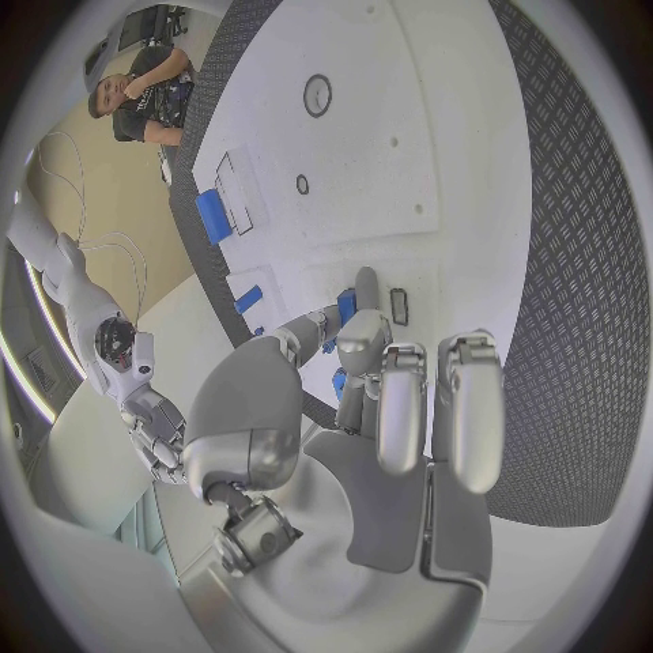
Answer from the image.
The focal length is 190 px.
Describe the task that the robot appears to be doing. The robot hand appears to be handling small blue pieces on a white board.
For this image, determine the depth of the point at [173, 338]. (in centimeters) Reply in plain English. 102.1 cm.
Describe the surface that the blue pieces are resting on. They are on a white, flat surface with dark-outlined shapes and a dark textured border.
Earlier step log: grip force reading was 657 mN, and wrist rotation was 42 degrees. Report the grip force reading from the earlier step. 657 mN
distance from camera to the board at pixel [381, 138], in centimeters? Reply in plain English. 7.0 cm from the camera.
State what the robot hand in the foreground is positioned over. The robot hand is over a white surface with small blue pieces on it.
